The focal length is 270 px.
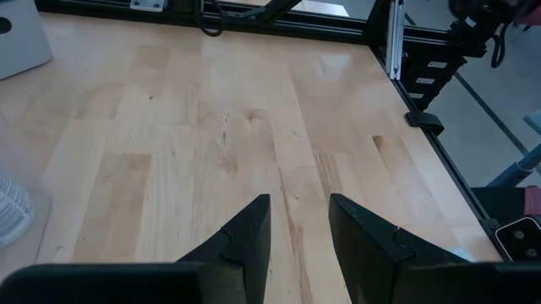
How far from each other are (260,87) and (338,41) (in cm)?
23.1

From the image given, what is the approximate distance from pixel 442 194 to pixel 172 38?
1.485 ft

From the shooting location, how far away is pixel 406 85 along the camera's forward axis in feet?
2.05

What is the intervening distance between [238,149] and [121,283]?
289mm

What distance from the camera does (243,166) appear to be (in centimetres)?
30.8

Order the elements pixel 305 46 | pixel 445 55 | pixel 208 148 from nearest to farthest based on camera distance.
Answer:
1. pixel 208 148
2. pixel 305 46
3. pixel 445 55

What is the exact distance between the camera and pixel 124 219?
0.25 m

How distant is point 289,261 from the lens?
0.819ft

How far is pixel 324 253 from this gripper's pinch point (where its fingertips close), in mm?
172

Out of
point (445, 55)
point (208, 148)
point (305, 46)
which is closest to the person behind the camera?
point (208, 148)

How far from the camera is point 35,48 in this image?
1.100 feet

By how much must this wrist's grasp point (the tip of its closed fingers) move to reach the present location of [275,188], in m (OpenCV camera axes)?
(-0.007, 0.017, 0.187)

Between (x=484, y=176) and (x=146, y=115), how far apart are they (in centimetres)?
180.1

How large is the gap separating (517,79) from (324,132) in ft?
9.53

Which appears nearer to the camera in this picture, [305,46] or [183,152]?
[183,152]

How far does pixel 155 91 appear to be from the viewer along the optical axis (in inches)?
14.13

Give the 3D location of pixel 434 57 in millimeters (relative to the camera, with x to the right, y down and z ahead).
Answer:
(347, -211, 583)

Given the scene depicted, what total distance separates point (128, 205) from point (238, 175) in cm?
11.0

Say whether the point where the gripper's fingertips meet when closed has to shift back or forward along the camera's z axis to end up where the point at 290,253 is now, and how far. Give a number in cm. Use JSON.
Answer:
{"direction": "forward", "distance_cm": 14.5}

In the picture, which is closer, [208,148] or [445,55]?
[208,148]

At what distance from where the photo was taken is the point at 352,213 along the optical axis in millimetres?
85

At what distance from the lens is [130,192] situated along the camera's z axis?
0.27 meters

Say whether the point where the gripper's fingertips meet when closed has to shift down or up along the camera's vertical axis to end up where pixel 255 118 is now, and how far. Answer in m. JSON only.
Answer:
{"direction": "up", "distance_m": 0.067}

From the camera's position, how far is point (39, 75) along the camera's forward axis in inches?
13.36

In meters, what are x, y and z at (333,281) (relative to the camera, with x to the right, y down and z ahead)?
(0.054, 0.114, 0.245)

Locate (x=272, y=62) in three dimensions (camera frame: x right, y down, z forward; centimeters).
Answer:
(0.0, -15.3, 44.8)

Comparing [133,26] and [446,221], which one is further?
[133,26]
